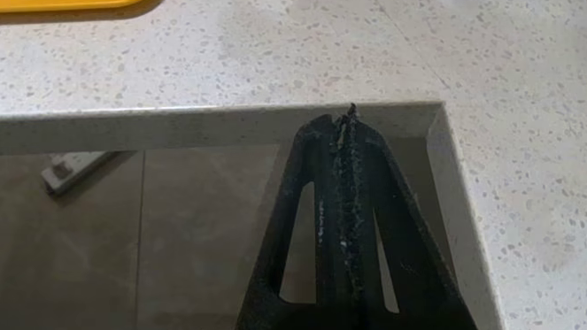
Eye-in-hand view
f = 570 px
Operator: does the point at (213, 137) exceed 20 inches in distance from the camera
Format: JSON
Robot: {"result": false}
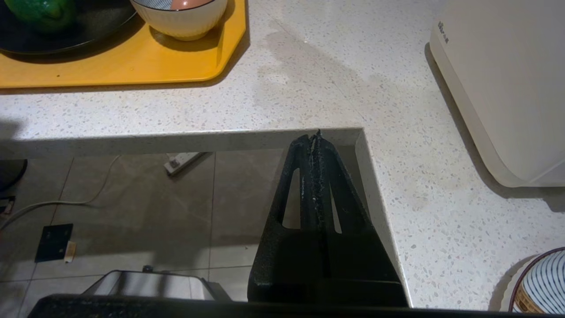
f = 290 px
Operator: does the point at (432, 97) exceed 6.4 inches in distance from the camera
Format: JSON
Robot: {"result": true}
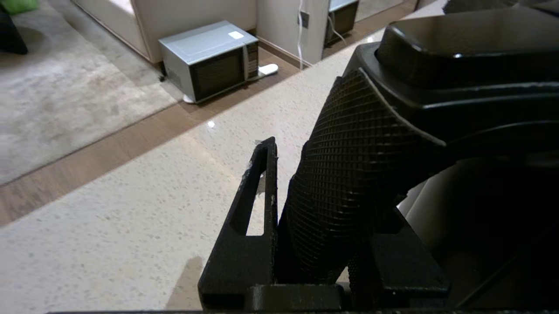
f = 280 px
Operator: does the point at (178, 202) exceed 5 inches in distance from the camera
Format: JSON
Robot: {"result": true}
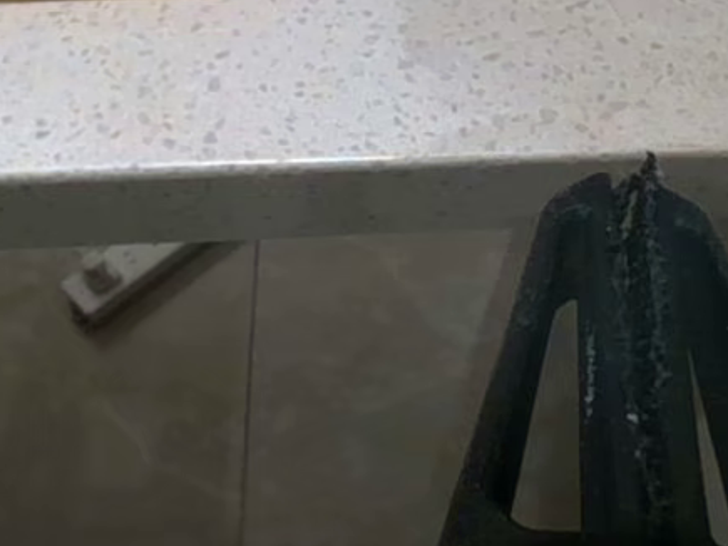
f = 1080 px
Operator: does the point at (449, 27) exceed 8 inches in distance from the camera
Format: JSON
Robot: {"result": true}
